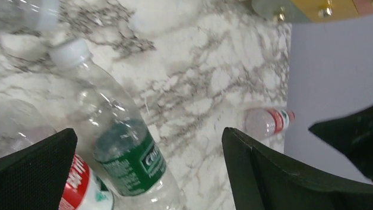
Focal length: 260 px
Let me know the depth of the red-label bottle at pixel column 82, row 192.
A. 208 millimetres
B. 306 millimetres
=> A. 208 millimetres
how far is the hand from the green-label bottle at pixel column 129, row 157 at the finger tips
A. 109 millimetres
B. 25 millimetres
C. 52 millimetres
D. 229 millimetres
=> A. 109 millimetres
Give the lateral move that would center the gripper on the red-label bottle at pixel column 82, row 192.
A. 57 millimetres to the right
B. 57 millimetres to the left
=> B. 57 millimetres to the left
